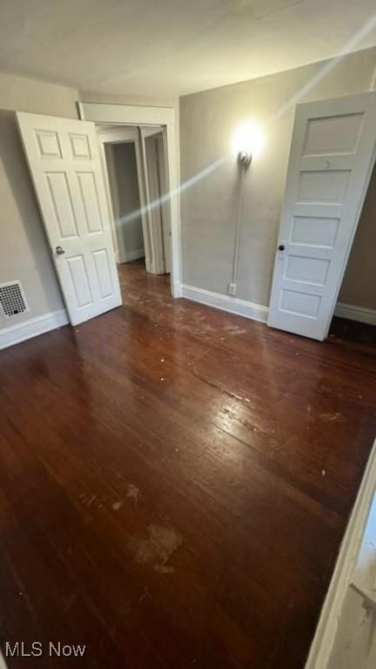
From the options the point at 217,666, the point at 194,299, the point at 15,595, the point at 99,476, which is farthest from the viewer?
the point at 194,299

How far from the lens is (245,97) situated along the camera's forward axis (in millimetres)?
2736

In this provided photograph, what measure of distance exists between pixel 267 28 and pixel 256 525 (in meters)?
2.77

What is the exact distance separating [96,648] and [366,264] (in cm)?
352

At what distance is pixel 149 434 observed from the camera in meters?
1.97

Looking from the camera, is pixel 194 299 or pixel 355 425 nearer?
pixel 355 425

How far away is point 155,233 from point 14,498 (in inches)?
167

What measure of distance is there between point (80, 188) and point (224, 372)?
2.40 metres

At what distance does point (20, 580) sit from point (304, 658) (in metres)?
1.20

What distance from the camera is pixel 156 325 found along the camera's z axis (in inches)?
134

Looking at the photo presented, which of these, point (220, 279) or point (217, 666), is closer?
point (217, 666)

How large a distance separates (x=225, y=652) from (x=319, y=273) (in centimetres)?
264

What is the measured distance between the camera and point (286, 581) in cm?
125

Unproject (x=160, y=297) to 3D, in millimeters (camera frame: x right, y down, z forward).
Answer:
(-400, -539, 4195)

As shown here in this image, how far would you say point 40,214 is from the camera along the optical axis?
2908 mm

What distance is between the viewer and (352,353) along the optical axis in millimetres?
2756

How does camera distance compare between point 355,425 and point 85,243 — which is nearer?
point 355,425

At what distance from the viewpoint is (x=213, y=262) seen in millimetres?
3615

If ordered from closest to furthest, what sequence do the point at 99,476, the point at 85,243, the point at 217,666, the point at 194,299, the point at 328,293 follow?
the point at 217,666 < the point at 99,476 < the point at 328,293 < the point at 85,243 < the point at 194,299

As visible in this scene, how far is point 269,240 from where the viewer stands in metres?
3.04

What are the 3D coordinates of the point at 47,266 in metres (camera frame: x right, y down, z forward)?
(-1.53, -0.73, 3.14)

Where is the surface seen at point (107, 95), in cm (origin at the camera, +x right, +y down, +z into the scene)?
(-81, -239, 288)

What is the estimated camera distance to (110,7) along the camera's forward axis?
4.66 feet
